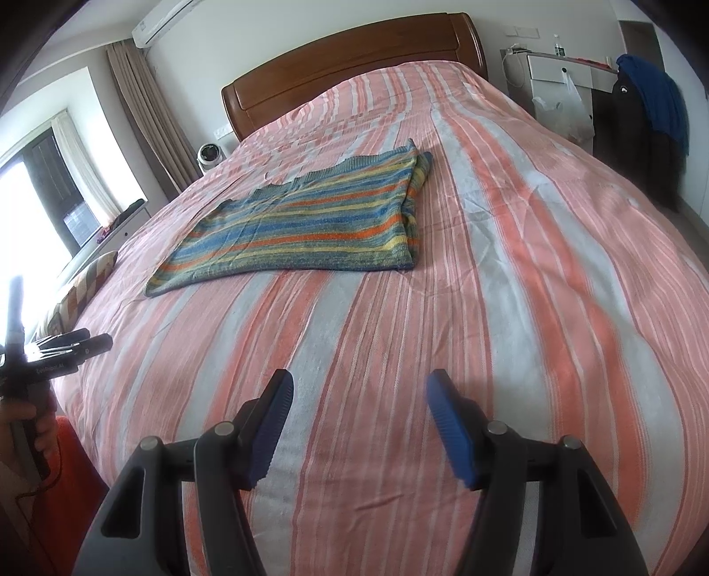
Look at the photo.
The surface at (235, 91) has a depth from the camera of 137.7 centimetres.
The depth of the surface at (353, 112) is 105.1 centimetres.
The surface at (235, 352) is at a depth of 18.5 centimetres.
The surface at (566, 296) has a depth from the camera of 13.3 centimetres.
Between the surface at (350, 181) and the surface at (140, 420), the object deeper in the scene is the surface at (350, 181).
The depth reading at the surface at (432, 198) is 25.6 centimetres.
